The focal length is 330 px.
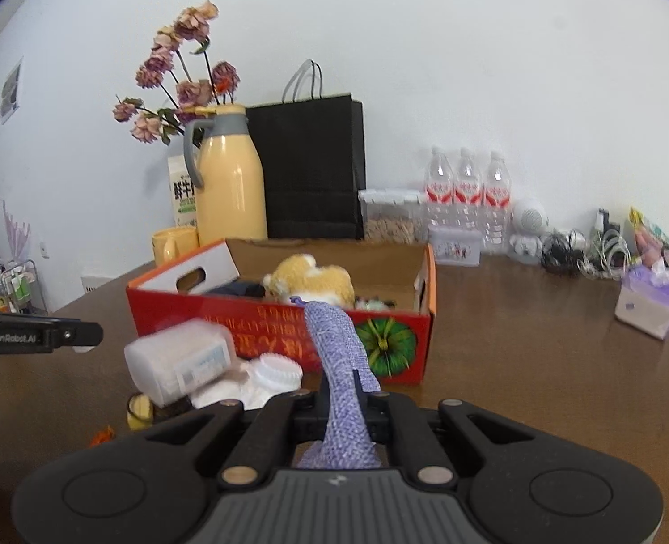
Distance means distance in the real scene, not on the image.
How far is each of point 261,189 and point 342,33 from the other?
0.434 m

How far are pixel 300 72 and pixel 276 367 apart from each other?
0.701m

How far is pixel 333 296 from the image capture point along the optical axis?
328 mm

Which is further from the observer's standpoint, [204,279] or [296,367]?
[204,279]

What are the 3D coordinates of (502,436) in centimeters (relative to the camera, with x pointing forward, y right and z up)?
(6.6, 4.1, -4.0)

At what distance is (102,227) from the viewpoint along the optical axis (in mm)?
1029

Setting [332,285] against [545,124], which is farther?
[545,124]

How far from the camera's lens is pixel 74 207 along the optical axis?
3.446 feet

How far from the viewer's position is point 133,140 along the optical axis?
88.0 centimetres

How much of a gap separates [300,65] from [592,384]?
2.697ft

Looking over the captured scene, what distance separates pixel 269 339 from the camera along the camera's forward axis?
0.949 feet

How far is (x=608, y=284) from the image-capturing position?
19.30 inches

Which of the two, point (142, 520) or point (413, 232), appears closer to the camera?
point (142, 520)

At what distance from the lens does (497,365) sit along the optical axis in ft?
0.952

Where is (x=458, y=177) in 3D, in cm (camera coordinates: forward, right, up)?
(65.0, 26.0, 20.2)

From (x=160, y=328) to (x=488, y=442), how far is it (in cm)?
34.9

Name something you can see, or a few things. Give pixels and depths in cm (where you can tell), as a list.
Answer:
- purple tissue pack (647, 303)
- purple knitted cloth (339, 361): 11.6 cm
- frosted plastic container (178, 361): 22.7 cm
- ribbed white cap (278, 372): 25.5 cm

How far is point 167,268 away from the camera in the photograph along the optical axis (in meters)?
0.394
